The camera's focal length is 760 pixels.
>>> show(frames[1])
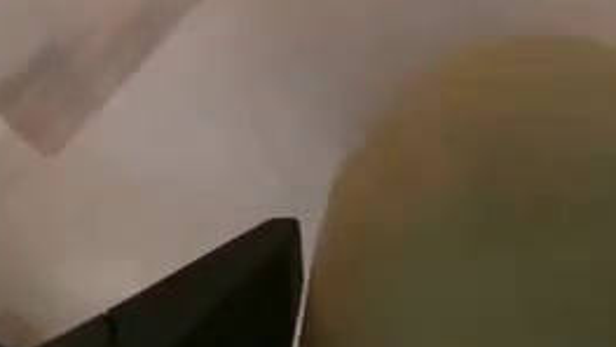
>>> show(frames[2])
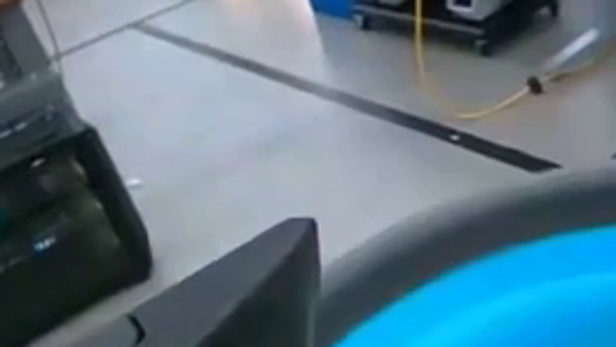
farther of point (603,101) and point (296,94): point (296,94)
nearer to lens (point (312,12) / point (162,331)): point (162,331)
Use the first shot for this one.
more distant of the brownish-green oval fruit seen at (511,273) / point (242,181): point (242,181)
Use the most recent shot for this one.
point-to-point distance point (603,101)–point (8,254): 179 cm
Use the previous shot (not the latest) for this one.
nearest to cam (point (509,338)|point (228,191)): point (509,338)
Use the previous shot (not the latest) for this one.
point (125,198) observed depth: 14 cm
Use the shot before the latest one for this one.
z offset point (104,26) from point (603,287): 4 cm
